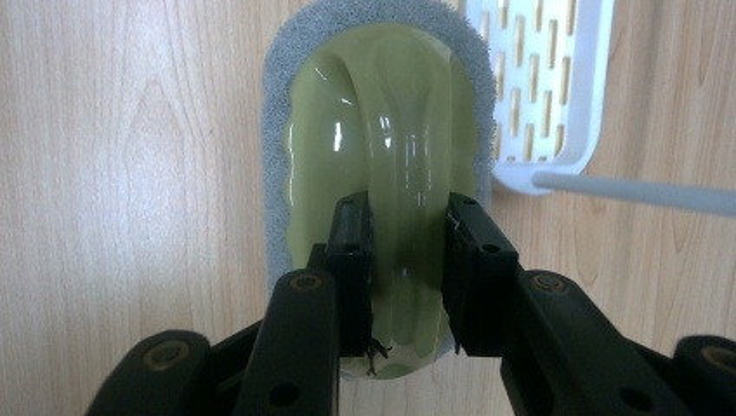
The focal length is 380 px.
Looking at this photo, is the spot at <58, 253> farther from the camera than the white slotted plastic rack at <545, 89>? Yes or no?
no

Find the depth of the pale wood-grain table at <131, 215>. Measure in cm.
15.4 cm or so.

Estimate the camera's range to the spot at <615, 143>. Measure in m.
The depth is 0.205 m.

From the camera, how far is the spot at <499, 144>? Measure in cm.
Depth: 17.4 cm.

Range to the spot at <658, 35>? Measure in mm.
Approximately 202 mm.

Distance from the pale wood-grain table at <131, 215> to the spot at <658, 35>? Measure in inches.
10.9 in

